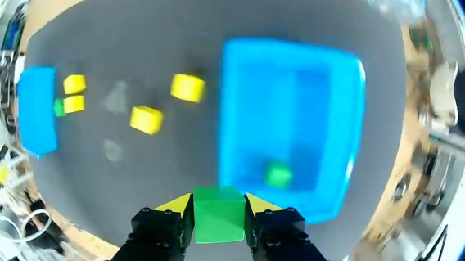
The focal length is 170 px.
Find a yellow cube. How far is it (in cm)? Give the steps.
Position in the image: (187, 87)
Edge pixels: (184, 100), (190, 74)
Span in the image = √((190 − 184)² + (100 − 74)²) = 27 px
True span ≈ 3.4 cm
Depth = focal length × true span / span in the image = 170 × 3.4 / 27 = 21.4 cm
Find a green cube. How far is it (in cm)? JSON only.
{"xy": [278, 173], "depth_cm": 24.6}
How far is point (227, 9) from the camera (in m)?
0.213
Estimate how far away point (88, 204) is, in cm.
33.2
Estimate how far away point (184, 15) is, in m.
0.220
